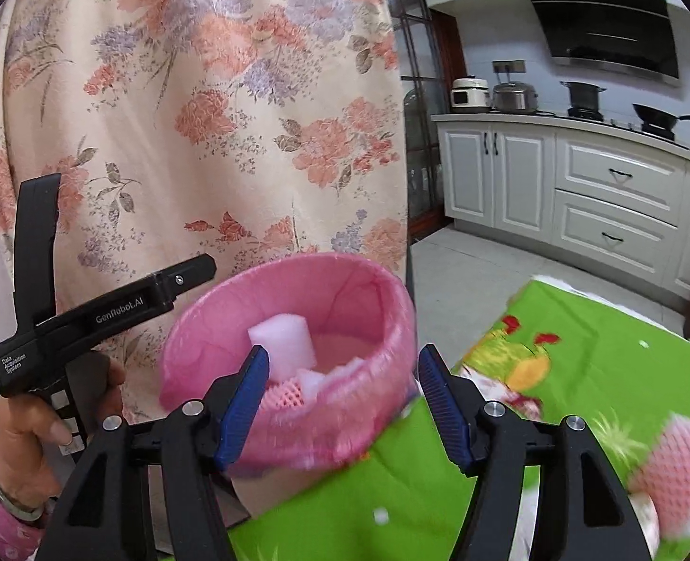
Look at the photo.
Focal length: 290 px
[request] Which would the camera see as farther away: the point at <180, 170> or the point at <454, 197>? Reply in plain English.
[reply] Comparing how far the point at <180, 170> and the point at <454, 197> are from the camera, the farther is the point at <454, 197>.
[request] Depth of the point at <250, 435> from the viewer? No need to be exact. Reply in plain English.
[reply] The range from the camera to the point at <250, 435> is 6 inches.
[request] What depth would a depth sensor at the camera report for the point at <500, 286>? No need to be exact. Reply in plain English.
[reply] The point at <500, 286> appears at a camera distance of 52 inches.
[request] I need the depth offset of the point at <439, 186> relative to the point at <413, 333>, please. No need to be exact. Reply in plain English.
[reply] The distance from the camera to the point at <439, 186> exceeds that to the point at <413, 333> by 71 inches.
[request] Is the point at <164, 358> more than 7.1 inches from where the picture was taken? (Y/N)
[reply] Y
